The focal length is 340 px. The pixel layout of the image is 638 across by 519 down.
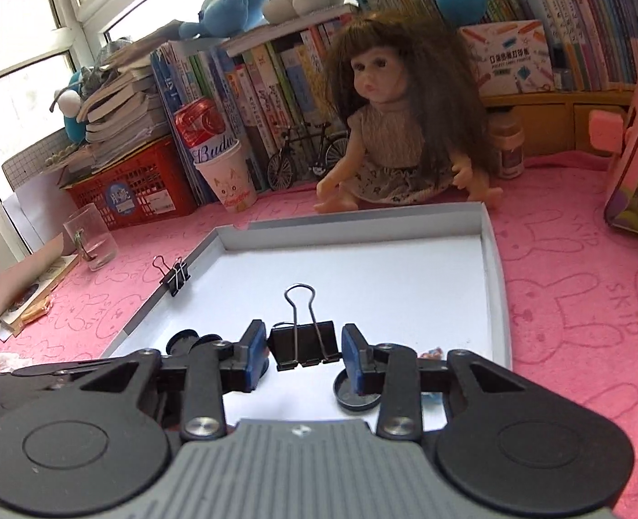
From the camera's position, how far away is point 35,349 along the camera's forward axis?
34.8 centimetres

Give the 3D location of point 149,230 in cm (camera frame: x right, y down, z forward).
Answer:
(-32.3, -5.4, 58.8)

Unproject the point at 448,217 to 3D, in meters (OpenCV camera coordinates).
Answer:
(0.119, -0.038, 0.294)

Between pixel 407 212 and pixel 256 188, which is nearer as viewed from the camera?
pixel 407 212

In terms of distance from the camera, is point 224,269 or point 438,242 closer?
point 438,242

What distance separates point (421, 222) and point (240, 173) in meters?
0.294

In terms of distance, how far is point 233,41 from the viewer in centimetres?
43.4

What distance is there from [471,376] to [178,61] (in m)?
0.570

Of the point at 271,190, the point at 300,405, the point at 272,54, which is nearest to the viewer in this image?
the point at 300,405

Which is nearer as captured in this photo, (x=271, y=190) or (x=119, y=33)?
(x=271, y=190)

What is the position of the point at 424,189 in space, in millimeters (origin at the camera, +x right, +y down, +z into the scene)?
(121, -79, 370)

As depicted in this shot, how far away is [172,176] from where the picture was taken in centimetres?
55.2

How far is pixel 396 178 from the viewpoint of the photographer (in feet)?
1.298

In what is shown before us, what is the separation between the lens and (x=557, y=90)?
318mm

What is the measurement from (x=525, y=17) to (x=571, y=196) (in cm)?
26.5

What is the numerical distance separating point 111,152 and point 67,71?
44.8 centimetres

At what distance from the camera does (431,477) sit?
44mm

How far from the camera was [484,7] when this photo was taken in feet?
0.996

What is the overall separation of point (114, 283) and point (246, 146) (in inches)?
11.84

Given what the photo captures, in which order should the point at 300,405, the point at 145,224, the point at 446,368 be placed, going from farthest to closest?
the point at 145,224
the point at 300,405
the point at 446,368

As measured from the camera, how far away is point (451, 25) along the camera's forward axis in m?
0.325

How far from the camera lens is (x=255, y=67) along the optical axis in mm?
457

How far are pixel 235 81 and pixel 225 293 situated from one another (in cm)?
34.9
